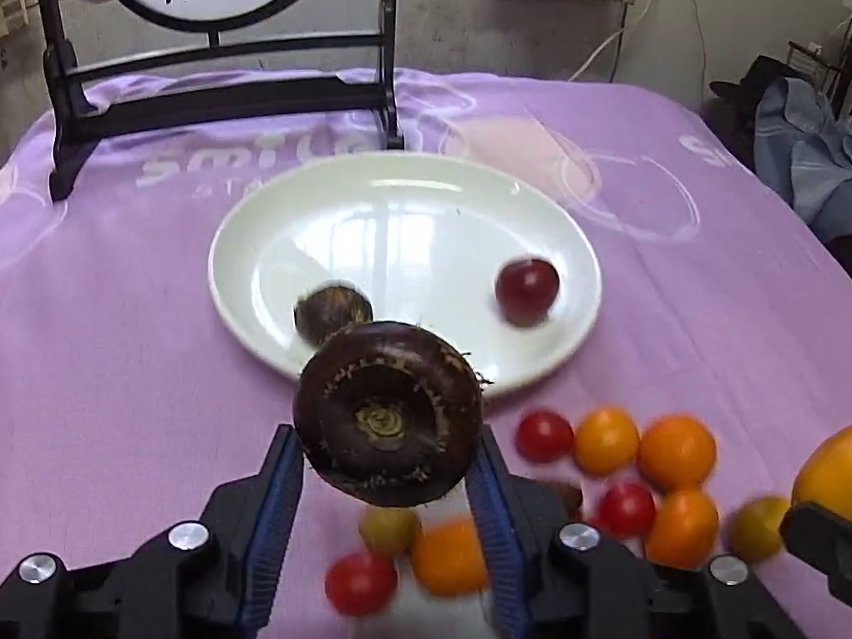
To separate the dark red tomato near (525, 286) from the small red tomato near (358, 583) by inserting the gripper between them, on which side of the small red tomato near (358, 583) does it enter in the image, left or right?
Right.
Taking error as where the robot ended minus where it should be, in image x increasing rightward: if it should be at the small red tomato near (358, 583) but ended at the dark red tomato near (525, 286), is the error negative or positive?
Positive.
If a radar at the camera scanned the scene, which of the dark red tomato near (525, 286) or the small red tomato near (358, 583) would give the longer echo delay?
The dark red tomato.
Would a stick that only spans the distance from the camera to the dark red tomato near (525, 286) be long enough to touch the small red tomato near (358, 583) from the camera?
Yes.
